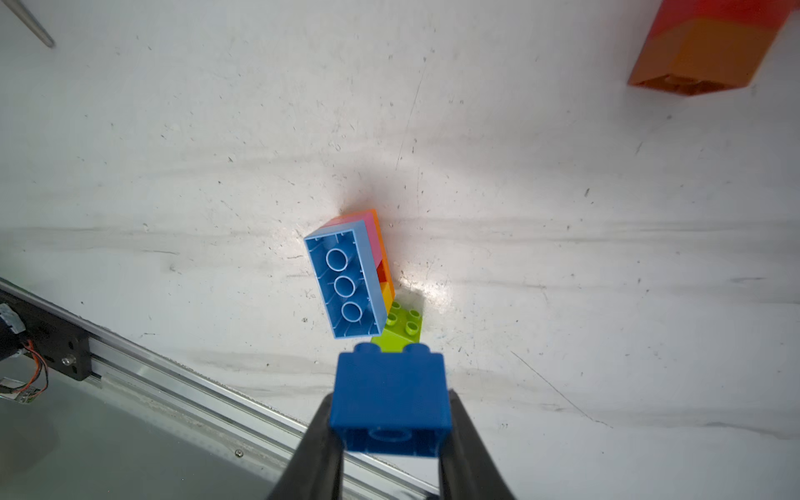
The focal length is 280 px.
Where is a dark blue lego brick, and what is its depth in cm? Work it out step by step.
Pixel: (390, 407)
Endpoints: (333, 394), (449, 402)
Apparent size = sqrt((449 - 333)**2 + (402 - 394)**2) = 116 px
Real size ~ 3.1 cm
Depth = focal length * real size / apparent size = 280 * 3.1 / 116 = 7.5 cm
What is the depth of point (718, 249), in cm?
16.8
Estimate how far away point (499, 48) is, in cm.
15.9
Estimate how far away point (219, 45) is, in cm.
18.8
